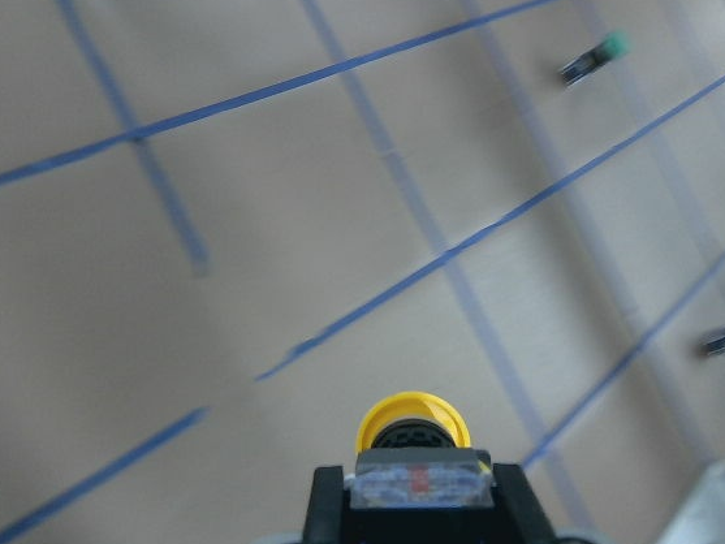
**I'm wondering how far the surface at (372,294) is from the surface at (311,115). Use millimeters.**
My estimate is 194 millimeters.

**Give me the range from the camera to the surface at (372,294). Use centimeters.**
Roughly 61.1 centimeters.

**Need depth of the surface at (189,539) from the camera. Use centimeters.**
About 46.9 centimeters.

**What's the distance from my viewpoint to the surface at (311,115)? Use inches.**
I'd say 24.6 inches.

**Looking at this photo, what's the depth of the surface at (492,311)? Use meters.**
It's roughly 0.681 meters from the lens.

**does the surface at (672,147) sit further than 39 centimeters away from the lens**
yes

